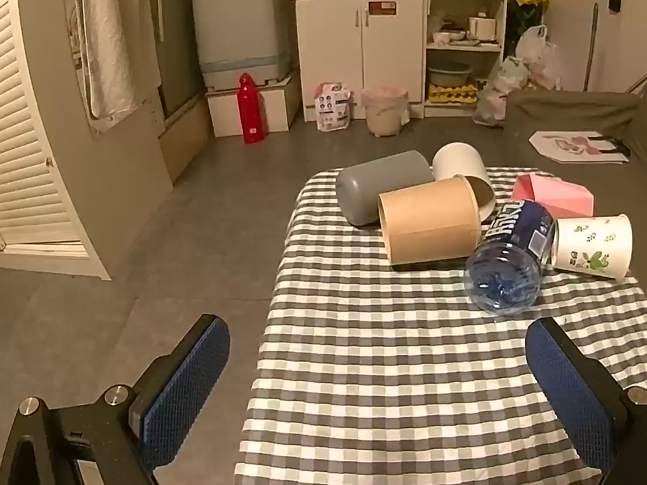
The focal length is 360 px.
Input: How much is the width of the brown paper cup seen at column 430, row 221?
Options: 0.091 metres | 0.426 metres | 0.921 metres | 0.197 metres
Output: 0.091 metres
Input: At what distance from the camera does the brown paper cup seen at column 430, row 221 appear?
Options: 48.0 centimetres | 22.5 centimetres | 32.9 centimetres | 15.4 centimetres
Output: 32.9 centimetres
